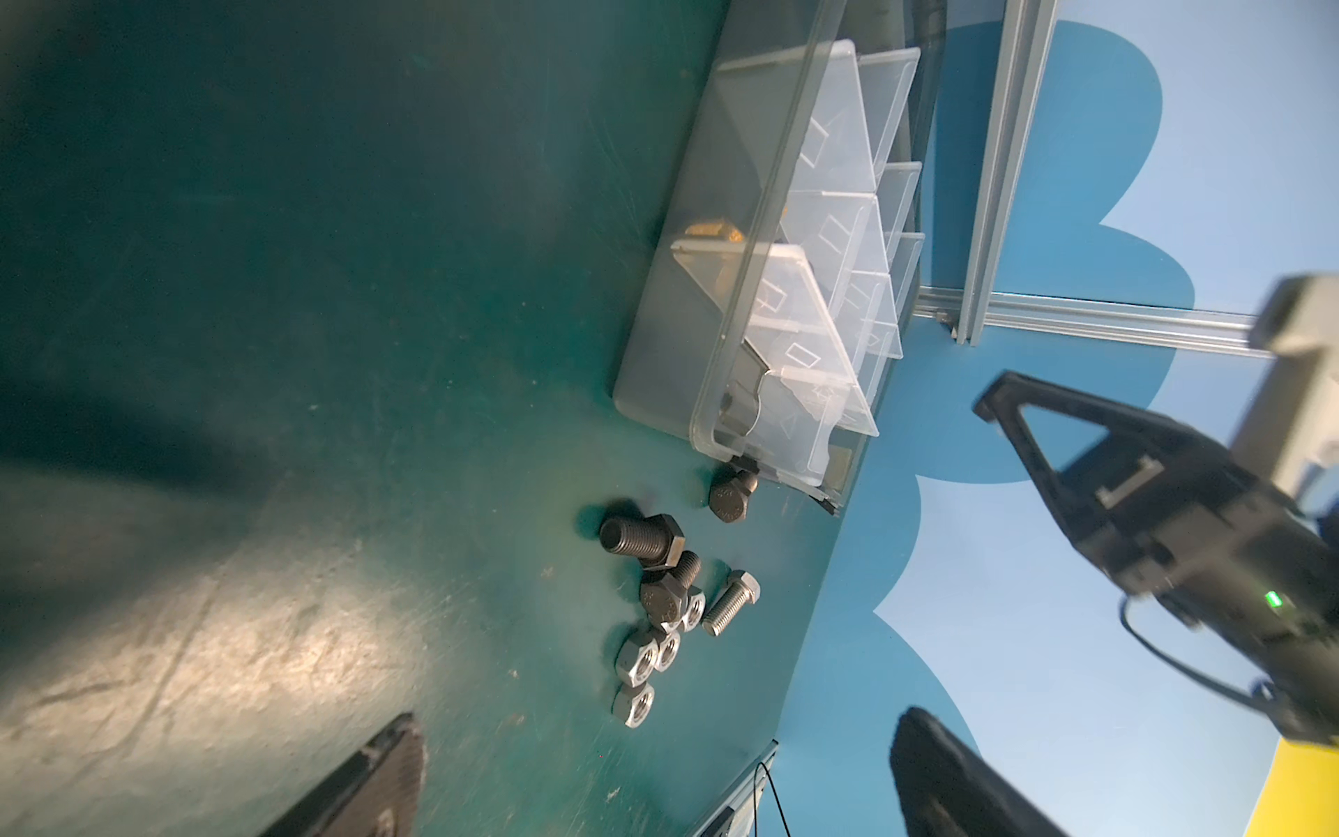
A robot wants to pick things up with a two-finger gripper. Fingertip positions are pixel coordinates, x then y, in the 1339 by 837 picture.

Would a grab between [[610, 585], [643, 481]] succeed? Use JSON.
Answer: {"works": true}

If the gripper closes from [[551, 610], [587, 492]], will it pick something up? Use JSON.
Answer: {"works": false, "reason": "misses"}

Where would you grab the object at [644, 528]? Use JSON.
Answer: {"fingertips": [[620, 589], [647, 490]]}

